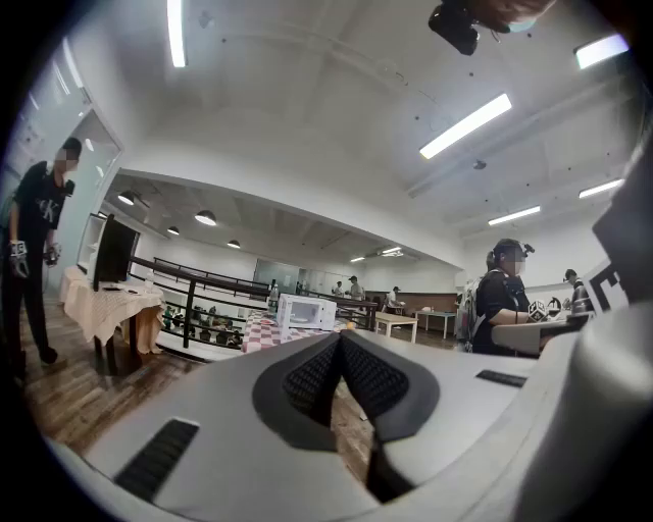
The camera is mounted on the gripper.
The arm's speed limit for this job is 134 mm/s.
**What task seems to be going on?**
Unclear; people working at tables

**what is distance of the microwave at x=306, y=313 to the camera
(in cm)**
141 cm

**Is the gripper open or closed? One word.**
Open

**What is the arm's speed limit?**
134 mm/s

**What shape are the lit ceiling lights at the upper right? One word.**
Rectangular

